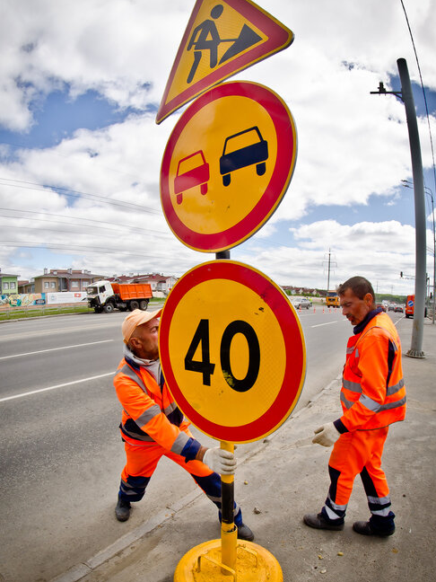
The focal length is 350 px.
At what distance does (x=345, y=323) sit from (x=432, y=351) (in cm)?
981

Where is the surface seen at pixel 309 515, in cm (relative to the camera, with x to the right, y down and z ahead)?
(66, 162, 256)

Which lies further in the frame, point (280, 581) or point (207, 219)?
point (280, 581)

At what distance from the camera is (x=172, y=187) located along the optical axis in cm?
169

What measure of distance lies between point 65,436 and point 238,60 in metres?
4.48

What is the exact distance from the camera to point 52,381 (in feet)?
22.6

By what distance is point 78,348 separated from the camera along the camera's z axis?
10.5m

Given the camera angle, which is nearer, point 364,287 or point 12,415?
point 364,287

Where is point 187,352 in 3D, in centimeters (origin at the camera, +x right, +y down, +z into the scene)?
(-14, 28, 159)

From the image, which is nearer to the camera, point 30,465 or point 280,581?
point 280,581

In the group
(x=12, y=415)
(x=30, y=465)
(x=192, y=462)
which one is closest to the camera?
(x=192, y=462)

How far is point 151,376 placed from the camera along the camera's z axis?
2.35 metres

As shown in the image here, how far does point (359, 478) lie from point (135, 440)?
216 cm

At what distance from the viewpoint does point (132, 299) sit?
29.8m

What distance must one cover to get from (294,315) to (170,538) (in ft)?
6.91

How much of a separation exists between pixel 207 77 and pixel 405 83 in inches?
382

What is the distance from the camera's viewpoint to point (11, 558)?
2450 mm

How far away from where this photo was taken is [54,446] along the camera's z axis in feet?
13.6

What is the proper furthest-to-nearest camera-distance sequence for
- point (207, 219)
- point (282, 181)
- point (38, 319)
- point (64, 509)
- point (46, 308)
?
point (46, 308) > point (38, 319) > point (64, 509) > point (207, 219) > point (282, 181)

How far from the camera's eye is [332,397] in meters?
5.86

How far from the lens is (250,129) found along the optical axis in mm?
1401

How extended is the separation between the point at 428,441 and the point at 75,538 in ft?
12.2

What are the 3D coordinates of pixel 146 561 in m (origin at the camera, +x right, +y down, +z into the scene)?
(-0.45, 1.70, 2.21)
